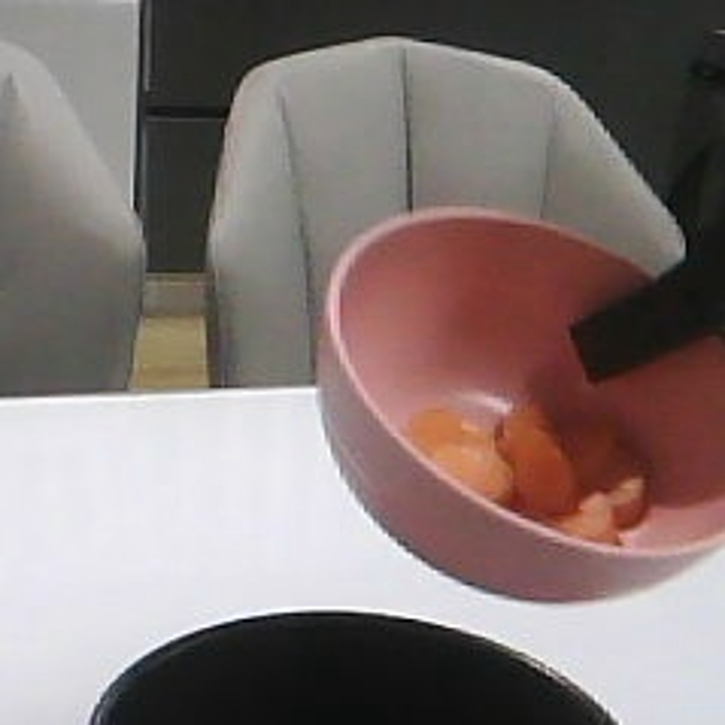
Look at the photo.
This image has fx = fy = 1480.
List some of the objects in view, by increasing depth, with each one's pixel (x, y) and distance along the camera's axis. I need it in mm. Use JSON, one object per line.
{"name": "orange fruit piece", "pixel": [593, 520], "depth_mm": 422}
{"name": "orange fruit piece", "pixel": [480, 468], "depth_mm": 423}
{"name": "orange fruit piece", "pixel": [629, 502], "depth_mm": 426}
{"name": "orange fruit piece", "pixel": [544, 480], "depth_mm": 428}
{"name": "orange fruit piece", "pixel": [435, 426], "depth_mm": 434}
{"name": "orange fruit piece", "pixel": [599, 456], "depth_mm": 442}
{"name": "beige chair", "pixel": [323, 147], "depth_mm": 1387}

